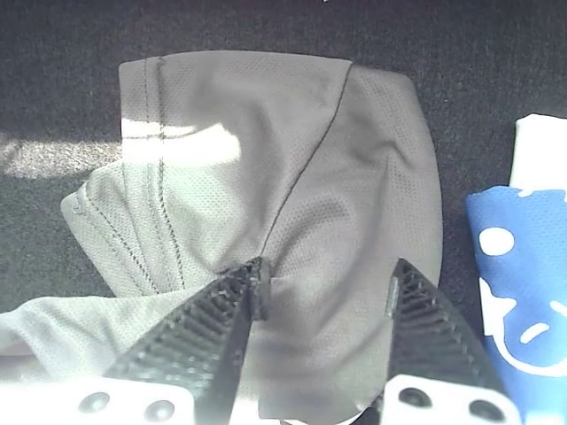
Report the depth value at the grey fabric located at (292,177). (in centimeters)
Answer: 15.8
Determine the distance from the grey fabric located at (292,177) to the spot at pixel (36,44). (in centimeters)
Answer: 15.1
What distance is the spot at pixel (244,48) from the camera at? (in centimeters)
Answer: 19.0
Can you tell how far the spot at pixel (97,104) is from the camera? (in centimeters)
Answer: 20.0
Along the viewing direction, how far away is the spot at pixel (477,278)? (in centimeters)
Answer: 18.4
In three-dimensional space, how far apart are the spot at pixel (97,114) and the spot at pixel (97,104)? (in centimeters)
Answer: 0.5
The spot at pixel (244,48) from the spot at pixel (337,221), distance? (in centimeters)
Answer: 9.6
